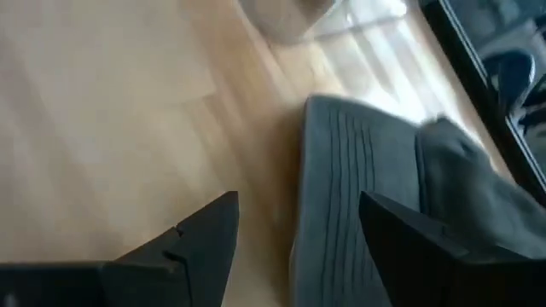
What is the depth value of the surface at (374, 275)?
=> 5.8 inches.
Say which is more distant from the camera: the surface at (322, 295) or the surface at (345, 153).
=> The surface at (345, 153).
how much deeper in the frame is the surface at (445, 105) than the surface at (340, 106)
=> 5.0 inches.
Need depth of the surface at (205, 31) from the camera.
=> 6.7 inches.
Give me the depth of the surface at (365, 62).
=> 9.8 inches.
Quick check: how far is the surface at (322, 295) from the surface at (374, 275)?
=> 1.3 inches.
